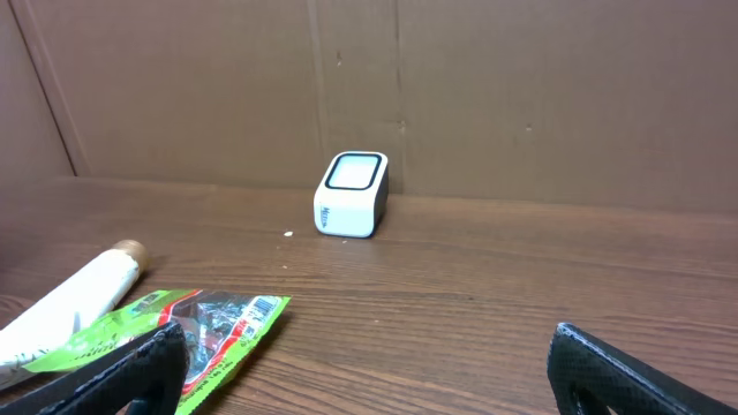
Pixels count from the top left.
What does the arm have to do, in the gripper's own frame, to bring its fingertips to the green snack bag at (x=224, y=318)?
Left: 0.135 metres, down: 0.172 metres and forward: 0.203 metres
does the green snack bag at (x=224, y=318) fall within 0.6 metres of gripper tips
Yes
